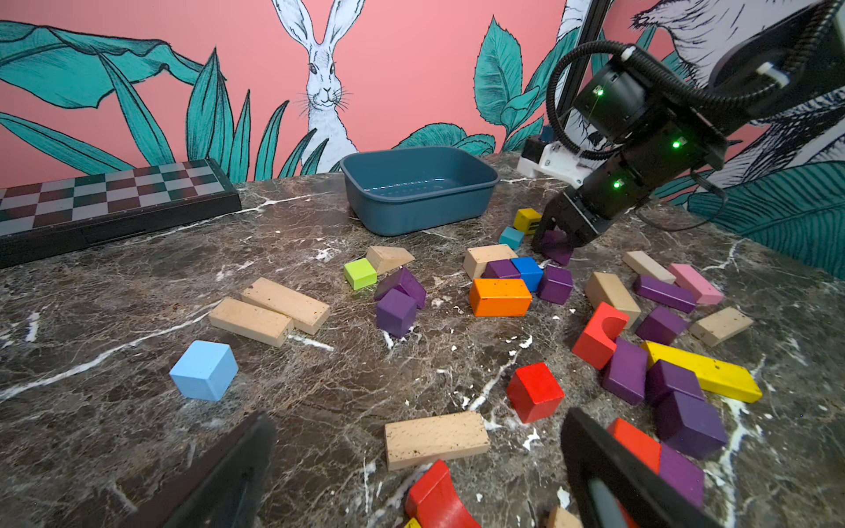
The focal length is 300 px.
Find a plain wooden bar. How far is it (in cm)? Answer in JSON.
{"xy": [436, 439], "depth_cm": 21.2}
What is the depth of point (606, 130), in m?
0.299
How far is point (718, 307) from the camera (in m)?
0.376
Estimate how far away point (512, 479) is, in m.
0.210
